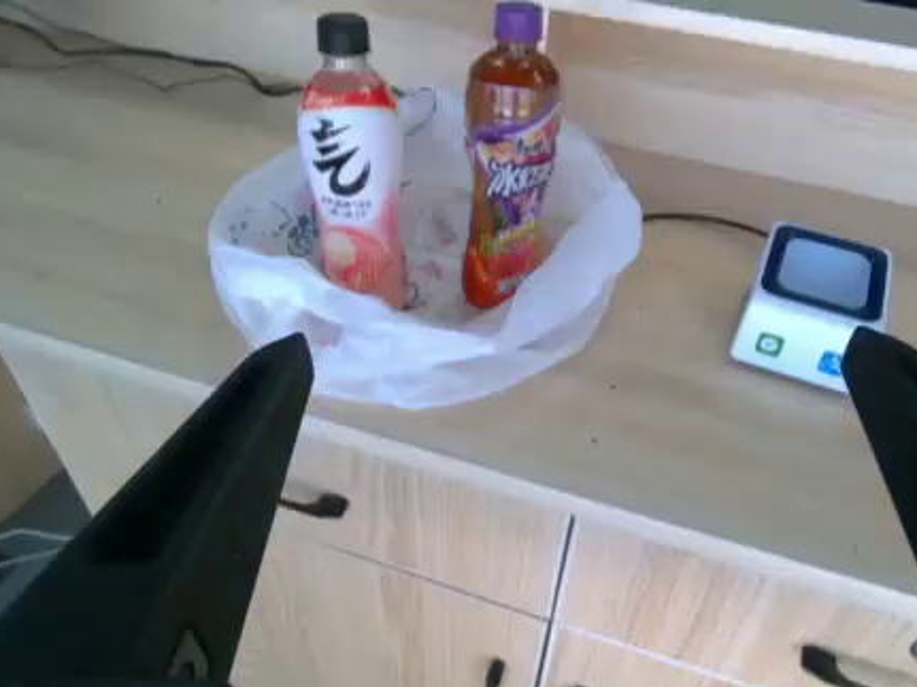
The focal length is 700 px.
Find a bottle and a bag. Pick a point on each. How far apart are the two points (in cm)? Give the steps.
Bottle: at (513, 75), depth ≈ 41.9 cm
Bag: at (437, 354), depth ≈ 41.9 cm
Offset in the image plane ≈ 17.5 cm
Depth offset = 41.9 - 41.9 = 0.0 cm
Distance = √(offset in the image plane² + depth offset²) = √(17.5² + 0.0²) = 17.5 cm
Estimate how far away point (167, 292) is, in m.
0.53
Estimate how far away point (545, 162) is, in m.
0.46
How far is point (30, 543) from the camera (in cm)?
139.8
